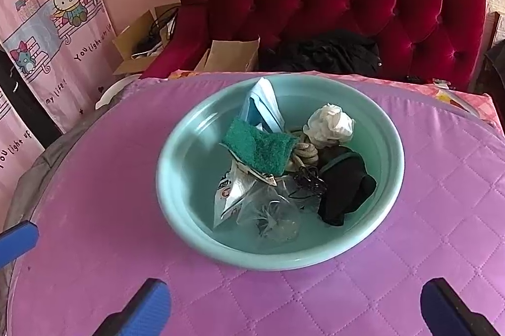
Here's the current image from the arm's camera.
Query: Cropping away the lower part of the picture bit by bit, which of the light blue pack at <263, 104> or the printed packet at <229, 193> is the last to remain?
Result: the light blue pack
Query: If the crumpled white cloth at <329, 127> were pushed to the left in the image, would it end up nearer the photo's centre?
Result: yes
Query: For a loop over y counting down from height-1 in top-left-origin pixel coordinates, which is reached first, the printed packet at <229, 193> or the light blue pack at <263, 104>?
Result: the printed packet
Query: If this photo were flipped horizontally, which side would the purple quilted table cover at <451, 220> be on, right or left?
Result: left
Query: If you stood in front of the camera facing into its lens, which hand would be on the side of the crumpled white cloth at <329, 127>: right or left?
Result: left
